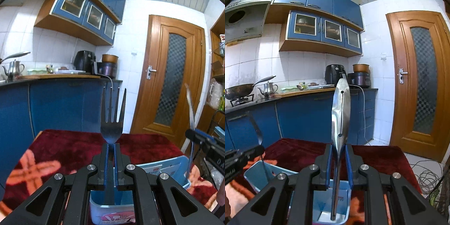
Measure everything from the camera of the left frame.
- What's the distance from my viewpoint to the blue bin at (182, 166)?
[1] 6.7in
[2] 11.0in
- [1] 6.7in
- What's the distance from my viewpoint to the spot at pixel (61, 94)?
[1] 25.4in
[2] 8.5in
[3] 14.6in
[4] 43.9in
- [1] 25.4in
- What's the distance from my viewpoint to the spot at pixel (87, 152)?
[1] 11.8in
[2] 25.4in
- [1] 11.8in
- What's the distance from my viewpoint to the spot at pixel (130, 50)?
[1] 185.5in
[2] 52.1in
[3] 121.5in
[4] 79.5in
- [2] 52.1in
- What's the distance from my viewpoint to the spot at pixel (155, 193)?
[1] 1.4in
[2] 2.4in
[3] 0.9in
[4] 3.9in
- [2] 2.4in
